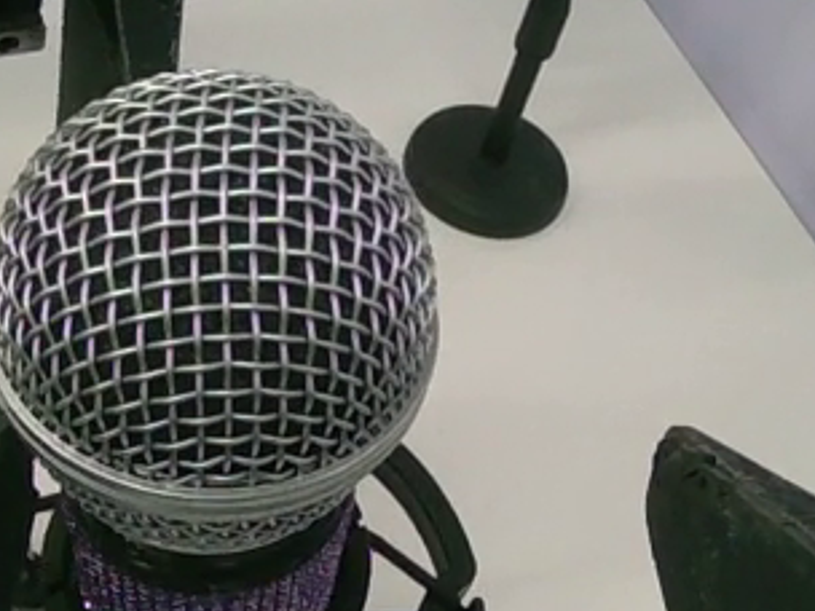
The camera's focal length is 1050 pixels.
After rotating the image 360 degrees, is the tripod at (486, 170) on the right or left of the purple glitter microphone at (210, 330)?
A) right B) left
A) right
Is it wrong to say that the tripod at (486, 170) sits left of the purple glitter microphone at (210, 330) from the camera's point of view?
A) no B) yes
B) yes
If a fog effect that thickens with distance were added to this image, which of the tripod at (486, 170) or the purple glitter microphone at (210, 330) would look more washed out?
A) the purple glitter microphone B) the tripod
B) the tripod
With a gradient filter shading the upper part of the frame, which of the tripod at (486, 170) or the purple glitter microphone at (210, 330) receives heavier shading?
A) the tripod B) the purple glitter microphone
A) the tripod
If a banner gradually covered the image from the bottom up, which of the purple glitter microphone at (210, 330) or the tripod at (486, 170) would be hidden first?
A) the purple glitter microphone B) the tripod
A) the purple glitter microphone
